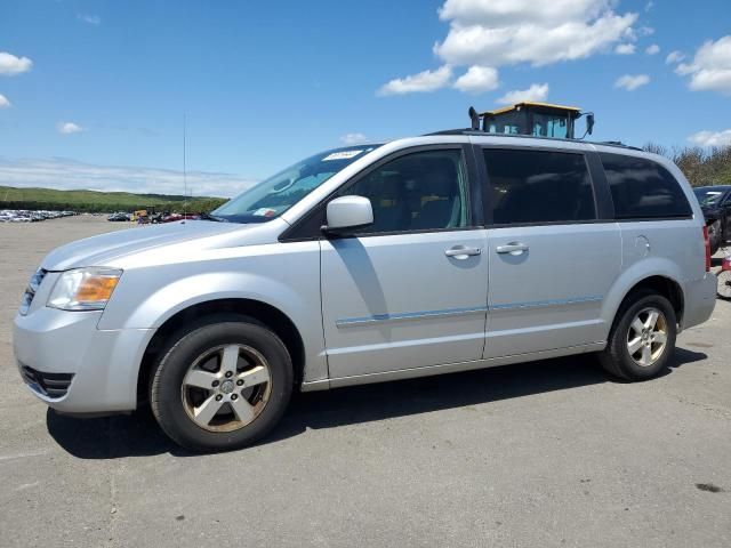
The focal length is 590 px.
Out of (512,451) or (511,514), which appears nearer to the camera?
(511,514)

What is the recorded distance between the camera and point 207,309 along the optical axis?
11.2 feet

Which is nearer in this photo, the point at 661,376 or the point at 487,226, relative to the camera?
the point at 487,226

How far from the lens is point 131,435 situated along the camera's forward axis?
3.71 meters

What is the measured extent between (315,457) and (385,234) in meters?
1.42

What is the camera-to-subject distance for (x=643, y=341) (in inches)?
193

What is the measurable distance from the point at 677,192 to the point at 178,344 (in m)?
4.31

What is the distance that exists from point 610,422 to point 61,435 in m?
3.57

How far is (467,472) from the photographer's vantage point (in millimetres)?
3254

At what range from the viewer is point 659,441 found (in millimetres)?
3703

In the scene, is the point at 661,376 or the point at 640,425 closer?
the point at 640,425

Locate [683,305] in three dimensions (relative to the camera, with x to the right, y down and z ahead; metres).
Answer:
(2.73, 0.27, 5.08)

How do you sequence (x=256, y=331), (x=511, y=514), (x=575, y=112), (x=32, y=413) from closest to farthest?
1. (x=511, y=514)
2. (x=256, y=331)
3. (x=32, y=413)
4. (x=575, y=112)

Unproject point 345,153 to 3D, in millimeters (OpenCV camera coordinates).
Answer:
(-141, -849, 4172)

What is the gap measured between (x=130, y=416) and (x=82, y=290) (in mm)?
1226

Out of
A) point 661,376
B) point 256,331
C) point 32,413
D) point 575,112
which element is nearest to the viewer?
point 256,331

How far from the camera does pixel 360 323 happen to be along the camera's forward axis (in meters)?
3.72

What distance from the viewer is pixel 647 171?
502cm

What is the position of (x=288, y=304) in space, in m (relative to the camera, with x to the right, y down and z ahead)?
(-0.46, 0.18, 3.50)

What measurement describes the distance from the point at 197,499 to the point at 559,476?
1903 millimetres

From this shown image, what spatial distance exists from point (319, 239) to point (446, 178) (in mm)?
1070

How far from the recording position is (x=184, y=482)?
3107 mm

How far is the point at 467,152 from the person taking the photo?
4172 millimetres
